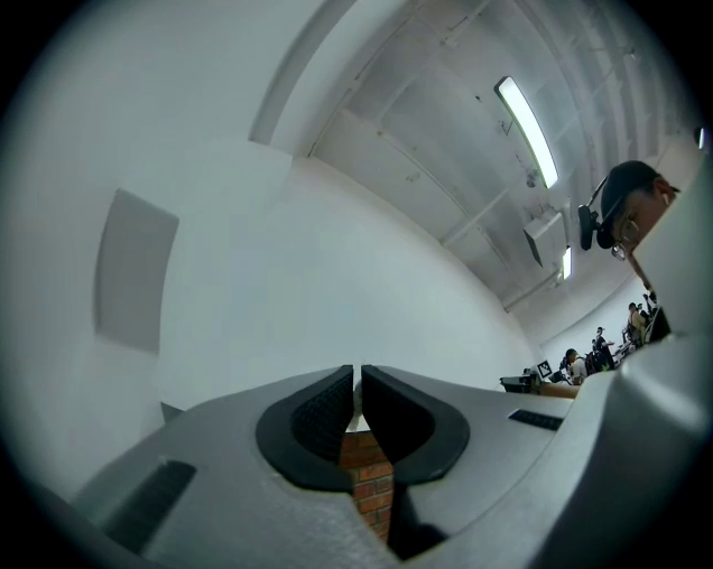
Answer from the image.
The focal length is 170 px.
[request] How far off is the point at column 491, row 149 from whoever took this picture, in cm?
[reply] 120.8 cm
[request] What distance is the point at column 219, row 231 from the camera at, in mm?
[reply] 356 mm
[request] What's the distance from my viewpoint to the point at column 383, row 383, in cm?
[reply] 7.9 cm
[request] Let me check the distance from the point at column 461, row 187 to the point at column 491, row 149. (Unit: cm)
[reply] 56.1 cm
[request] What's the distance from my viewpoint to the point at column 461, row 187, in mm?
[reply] 1521 mm
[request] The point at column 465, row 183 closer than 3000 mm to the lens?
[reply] Yes
